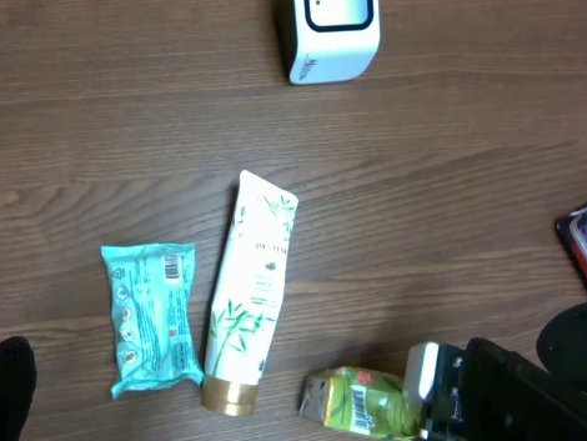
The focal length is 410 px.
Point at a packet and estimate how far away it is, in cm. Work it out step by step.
Location: (151, 270)
Endpoints: (147, 244), (157, 389)
Span in the image = √((157 − 147)² + (389 − 244)²) = 145 px
Actual span ≈ 12.7 cm
Distance = focal length × actual span ÷ span in the image = 410 × 12.7 ÷ 145 = 35.9 cm
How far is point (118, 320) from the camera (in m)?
0.356
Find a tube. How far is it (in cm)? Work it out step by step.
Location: (247, 296)
Endpoints: (223, 412), (272, 185)
Span in the image = √((272 − 223)² + (412 − 185)²) = 232 px
Actual span ≈ 20.3 cm
Distance = focal length × actual span ÷ span in the image = 410 × 20.3 ÷ 232 = 35.9 cm
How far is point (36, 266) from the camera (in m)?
0.368
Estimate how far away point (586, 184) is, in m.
0.492
